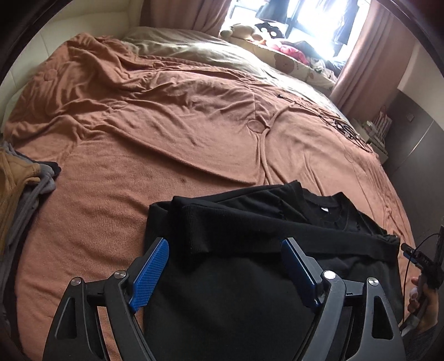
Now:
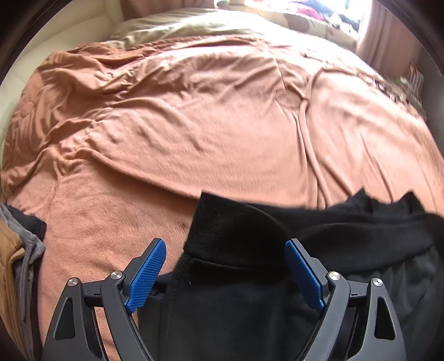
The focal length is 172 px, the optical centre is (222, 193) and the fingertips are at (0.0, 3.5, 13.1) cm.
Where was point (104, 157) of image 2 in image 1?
[126, 133]
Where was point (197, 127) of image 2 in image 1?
[193, 132]
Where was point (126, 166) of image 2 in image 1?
[144, 142]
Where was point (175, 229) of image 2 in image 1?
[177, 182]
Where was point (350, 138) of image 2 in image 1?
[294, 156]
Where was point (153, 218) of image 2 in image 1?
[163, 174]
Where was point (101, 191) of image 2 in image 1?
[122, 154]
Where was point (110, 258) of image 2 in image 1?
[128, 193]
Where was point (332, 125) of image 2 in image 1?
[283, 146]
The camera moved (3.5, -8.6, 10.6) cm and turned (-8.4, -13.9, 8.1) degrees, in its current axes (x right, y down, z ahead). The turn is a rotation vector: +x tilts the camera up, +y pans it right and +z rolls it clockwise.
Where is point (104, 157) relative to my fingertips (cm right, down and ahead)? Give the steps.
Same point in image 1: (126, 133)
Lens distortion: significant, but it mostly cancels in the depth
Corrected for the turn = (126, 133) rotated by (8.4, 13.9, -8.1) degrees = (163, 122)
Disparity in x = 163 − 104 = 59 px
Pixels from centre = 163 − 222 = -59 px
Depth = (focal length × move right − pixels from centre × move ahead) ÷ disparity = (172 × 3.5 − (-59) × 10.6) ÷ 59 = (602 − (-625.4)) ÷ 59 = 1227.4 ÷ 59 = 20.8 cm
Right of the camera ≈ -17.7 cm
Down from the camera ≈ -5.4 cm
From the fingertips = (right, down, depth) − fingertips = (-17.7, -5.4, 20.8) − (0.0, 3.5, 13.1) = (-17.7, -8.9, 7.7) cm
Is that point where the fingertips would close? no
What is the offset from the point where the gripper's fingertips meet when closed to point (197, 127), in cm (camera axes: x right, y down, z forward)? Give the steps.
Same point in image 1: (193, 132)
Lens distortion: too large to triangulate
Depth by eye ≈ 23.2 cm
Right of the camera ≈ -3.6 cm
Down from the camera ≈ -9.3 cm
From the fingertips = (right, down, depth) − fingertips = (-3.6, -9.3, 23.2) − (0.0, 3.5, 13.1) = (-3.6, -12.8, 10.1) cm
Is that point where the fingertips would close? no
